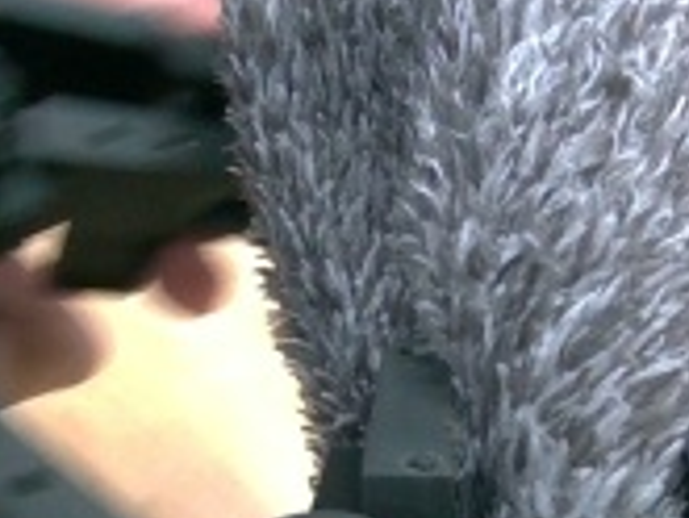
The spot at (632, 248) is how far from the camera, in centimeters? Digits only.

8.3

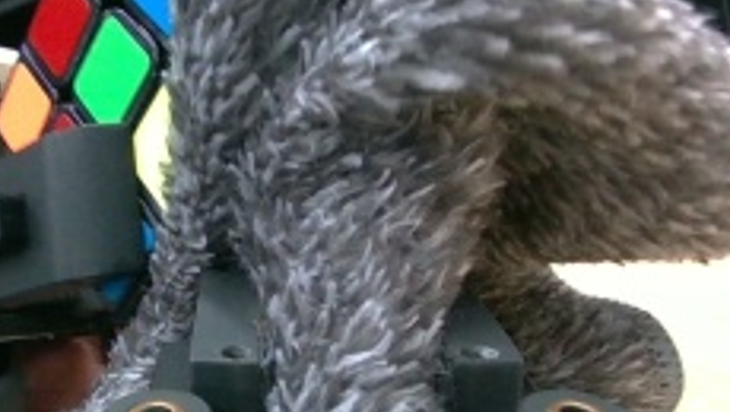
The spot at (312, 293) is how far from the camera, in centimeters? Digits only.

7.4

